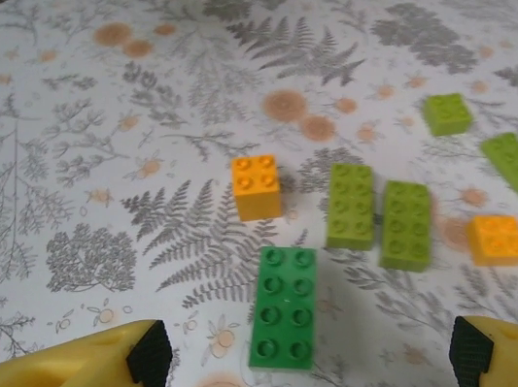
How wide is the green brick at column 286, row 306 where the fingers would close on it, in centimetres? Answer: 3.1 centimetres
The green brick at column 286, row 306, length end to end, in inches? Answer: 2.4 inches
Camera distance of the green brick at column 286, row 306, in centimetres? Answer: 19.7 centimetres
